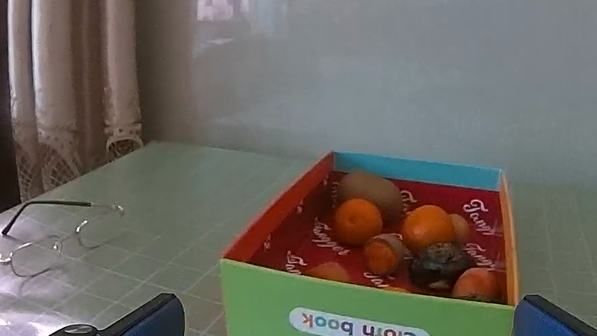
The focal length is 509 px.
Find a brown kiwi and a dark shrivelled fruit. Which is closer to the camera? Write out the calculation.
Brown kiwi: pixel (370, 191), depth: about 44.3 cm
Dark shrivelled fruit: pixel (439, 263), depth: about 34.9 cm
Depths: 34.9 < 44.3
Answer: dark shrivelled fruit
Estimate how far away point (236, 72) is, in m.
0.69
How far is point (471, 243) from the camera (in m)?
0.44
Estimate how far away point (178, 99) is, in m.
0.74
